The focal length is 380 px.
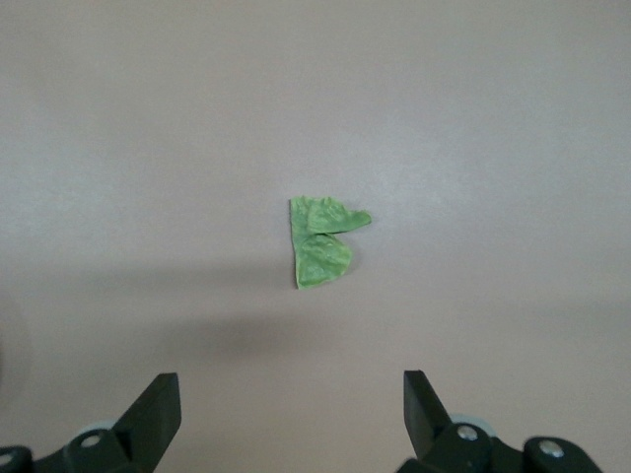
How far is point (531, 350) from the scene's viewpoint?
450mm

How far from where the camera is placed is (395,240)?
44.8 centimetres

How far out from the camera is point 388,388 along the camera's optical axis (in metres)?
0.456

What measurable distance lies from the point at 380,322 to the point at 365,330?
0.065 ft

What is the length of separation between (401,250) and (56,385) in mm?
451

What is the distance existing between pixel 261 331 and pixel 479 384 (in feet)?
0.880

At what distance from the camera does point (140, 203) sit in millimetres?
452

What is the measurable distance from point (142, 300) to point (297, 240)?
20.1 cm

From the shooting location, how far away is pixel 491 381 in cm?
45.3

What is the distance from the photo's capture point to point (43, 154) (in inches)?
17.81

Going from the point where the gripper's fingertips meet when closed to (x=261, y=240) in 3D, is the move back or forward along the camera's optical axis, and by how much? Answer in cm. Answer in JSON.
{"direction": "forward", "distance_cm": 28.7}

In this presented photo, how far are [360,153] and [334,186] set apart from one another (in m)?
0.049

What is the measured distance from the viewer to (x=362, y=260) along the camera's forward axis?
0.450m

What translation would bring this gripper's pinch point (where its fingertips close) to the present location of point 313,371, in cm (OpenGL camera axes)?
(0.5, -10.0, -29.3)

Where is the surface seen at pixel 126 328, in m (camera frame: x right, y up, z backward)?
(-0.232, -0.110, -0.459)

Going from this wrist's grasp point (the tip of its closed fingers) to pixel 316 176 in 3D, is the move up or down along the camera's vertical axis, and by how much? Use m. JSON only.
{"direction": "up", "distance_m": 0.131}

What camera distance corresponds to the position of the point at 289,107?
44.4cm

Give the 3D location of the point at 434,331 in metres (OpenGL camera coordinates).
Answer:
(0.138, -0.111, -0.452)

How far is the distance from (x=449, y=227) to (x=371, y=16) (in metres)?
0.260

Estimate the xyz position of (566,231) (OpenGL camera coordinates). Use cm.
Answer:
(29.1, 0.8, -44.3)

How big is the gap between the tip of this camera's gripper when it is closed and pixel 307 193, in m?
0.305

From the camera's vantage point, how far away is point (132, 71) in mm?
446
